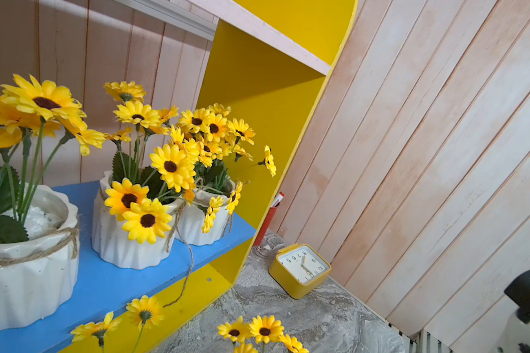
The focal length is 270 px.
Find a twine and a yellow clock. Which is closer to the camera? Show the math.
Twine: at (73, 231), depth ≈ 22.3 cm
Yellow clock: at (298, 270), depth ≈ 62.3 cm
Depths: 22.3 < 62.3
Answer: twine
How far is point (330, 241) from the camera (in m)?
0.791
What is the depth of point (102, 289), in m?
0.277
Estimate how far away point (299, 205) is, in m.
0.814
